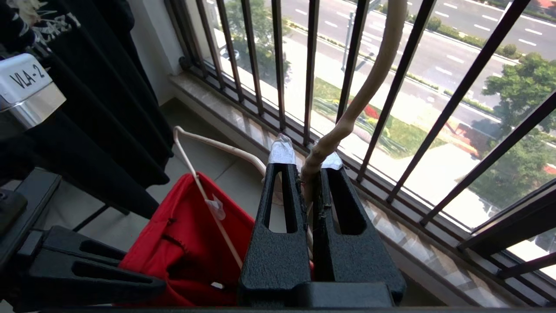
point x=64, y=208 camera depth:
55.4 inches
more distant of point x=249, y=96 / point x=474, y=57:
point x=249, y=96
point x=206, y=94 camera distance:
57.3 inches
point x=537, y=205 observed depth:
25.7 inches
